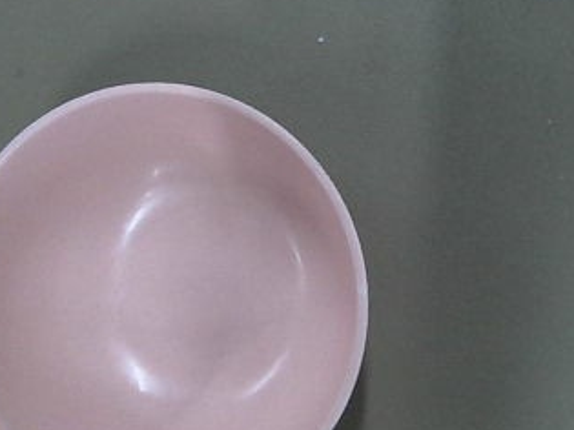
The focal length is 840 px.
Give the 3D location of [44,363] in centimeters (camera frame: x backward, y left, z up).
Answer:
(-30.1, 8.1, -5.0)

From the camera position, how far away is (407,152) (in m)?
0.30

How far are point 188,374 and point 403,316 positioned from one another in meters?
0.08

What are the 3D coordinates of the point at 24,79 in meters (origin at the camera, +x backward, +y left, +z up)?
(-0.336, 0.100, 0.052)

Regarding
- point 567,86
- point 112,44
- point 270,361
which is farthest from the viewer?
point 112,44

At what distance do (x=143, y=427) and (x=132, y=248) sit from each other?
6.3 centimetres

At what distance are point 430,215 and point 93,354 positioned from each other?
12.9cm

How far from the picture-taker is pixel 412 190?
30.1 cm

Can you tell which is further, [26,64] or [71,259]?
[26,64]

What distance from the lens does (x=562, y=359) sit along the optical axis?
288mm

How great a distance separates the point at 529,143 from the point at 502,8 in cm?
4.9

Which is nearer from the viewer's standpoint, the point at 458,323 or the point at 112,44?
the point at 458,323

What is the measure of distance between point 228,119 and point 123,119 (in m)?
0.04

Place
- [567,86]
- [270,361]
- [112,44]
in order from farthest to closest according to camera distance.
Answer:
1. [112,44]
2. [270,361]
3. [567,86]

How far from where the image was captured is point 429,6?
298 millimetres

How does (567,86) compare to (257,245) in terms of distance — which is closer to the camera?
(567,86)

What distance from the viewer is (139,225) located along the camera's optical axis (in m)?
0.32

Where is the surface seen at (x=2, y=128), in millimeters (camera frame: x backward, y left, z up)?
(-338, 108, 34)

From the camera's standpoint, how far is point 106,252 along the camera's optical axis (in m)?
0.32

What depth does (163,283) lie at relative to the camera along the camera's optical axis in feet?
1.04

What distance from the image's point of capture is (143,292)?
0.32 m

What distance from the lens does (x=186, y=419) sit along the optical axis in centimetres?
30.6

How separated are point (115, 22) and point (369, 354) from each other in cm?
15.7
